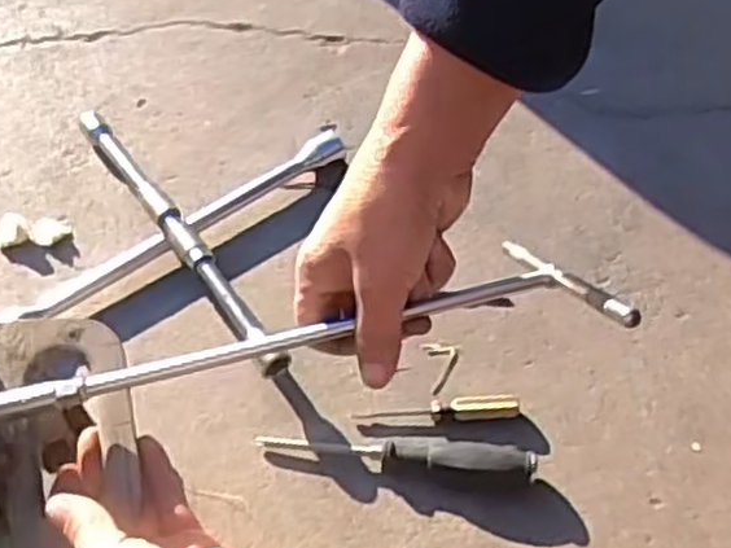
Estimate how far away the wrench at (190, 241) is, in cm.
75.0
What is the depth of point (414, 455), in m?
0.63
